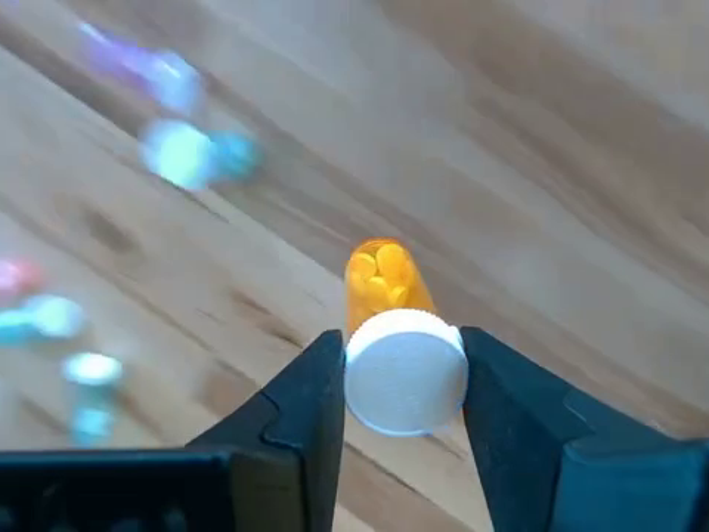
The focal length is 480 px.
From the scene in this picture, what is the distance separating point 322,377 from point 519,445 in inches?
1.27

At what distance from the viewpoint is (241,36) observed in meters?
0.279

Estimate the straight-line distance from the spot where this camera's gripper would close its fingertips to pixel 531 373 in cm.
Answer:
3.3

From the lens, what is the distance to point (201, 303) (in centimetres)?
32.0

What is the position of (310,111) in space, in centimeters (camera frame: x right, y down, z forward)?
(-2.5, -8.9, 27.8)

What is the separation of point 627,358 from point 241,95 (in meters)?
0.267

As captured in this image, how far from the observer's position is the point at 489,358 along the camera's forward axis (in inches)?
3.47

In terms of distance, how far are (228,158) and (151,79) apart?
70 millimetres

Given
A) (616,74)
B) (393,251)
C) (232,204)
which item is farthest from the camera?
(232,204)

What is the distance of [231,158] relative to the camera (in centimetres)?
29.5

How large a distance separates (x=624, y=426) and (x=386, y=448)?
261 mm

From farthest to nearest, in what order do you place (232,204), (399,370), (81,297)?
(81,297) → (232,204) → (399,370)

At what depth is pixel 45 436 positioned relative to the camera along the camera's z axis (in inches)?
14.89

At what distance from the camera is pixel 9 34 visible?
31.7cm

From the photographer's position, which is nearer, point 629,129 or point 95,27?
point 629,129

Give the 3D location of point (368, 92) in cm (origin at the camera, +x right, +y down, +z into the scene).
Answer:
(0.8, -9.7, 26.8)

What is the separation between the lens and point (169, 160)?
0.306 metres

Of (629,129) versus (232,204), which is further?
(232,204)

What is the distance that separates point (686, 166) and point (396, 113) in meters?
0.150

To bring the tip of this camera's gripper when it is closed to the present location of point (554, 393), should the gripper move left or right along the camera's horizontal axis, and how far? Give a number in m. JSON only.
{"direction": "right", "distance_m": 0.019}

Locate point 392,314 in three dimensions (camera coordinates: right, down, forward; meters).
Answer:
(0.008, 0.010, 0.097)

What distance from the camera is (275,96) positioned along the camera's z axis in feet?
0.922

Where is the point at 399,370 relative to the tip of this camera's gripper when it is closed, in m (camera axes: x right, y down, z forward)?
(-0.003, 0.002, -0.014)

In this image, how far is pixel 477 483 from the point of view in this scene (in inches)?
11.65

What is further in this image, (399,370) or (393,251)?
(393,251)

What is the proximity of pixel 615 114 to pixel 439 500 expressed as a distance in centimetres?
24.8

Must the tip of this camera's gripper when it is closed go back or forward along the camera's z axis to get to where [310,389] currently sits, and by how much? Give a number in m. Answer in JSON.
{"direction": "back", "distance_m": 0.034}
